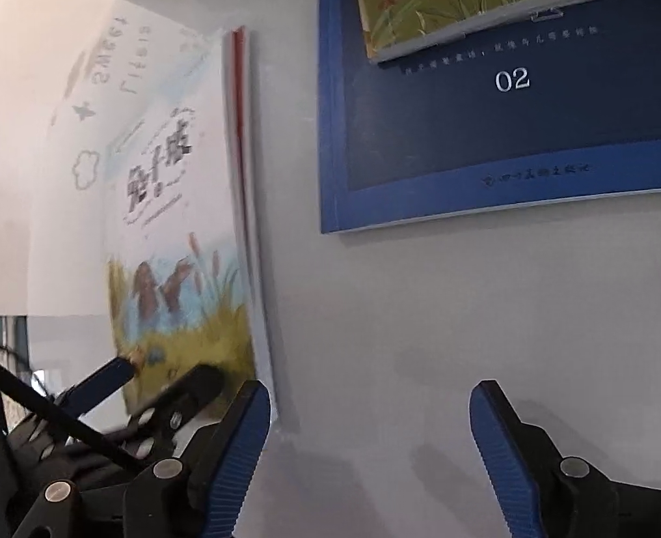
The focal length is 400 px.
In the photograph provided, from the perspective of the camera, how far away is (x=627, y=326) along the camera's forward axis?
3.79 inches

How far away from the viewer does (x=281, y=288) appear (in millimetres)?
180

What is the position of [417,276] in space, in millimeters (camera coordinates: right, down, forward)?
(31, 3, 140)

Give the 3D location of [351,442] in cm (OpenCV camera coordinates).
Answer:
(0.8, 7.0, 15.3)

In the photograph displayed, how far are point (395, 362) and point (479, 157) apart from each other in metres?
0.078

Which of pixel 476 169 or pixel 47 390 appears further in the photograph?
pixel 47 390

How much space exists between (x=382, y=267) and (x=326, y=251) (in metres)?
0.027

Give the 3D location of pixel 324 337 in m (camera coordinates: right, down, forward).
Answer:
(-0.002, 0.028, 0.164)

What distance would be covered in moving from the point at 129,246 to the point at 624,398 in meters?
0.304

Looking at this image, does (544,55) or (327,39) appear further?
(327,39)

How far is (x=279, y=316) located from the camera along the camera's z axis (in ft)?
0.589

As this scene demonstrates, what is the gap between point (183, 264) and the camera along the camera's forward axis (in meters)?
0.221

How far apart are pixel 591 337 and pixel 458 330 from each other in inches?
1.78

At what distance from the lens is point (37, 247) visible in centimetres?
52.1

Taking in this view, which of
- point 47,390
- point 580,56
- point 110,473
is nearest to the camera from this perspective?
point 580,56

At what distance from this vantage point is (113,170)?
0.314 meters

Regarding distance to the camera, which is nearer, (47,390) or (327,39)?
(327,39)

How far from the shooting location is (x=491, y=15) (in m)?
0.113

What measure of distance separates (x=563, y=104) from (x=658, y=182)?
0.040 metres

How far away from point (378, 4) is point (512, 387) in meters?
0.155

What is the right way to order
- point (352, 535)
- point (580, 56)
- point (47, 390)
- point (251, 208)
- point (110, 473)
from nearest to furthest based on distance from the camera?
point (580, 56), point (110, 473), point (352, 535), point (251, 208), point (47, 390)

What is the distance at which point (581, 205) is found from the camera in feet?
0.350

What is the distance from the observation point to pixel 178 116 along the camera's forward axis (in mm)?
247
